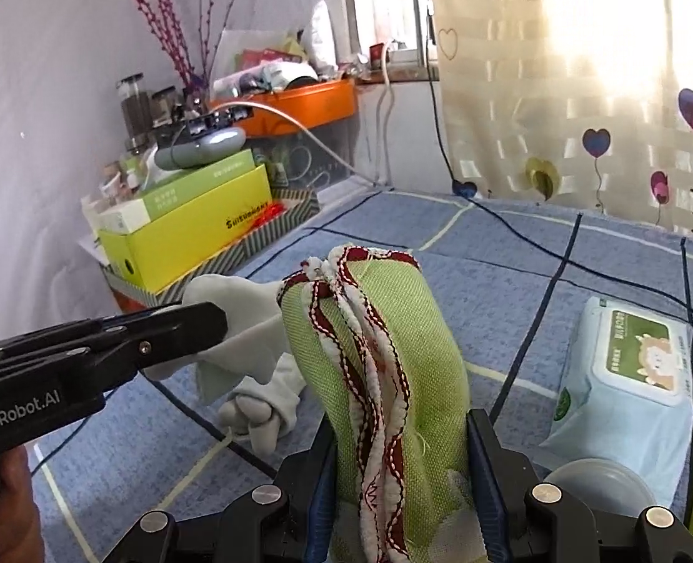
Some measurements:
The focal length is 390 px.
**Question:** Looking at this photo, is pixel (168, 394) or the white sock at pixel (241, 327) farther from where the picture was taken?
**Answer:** pixel (168, 394)

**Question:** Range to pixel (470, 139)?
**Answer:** 22.3in

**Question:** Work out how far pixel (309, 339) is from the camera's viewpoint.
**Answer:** 4.3in

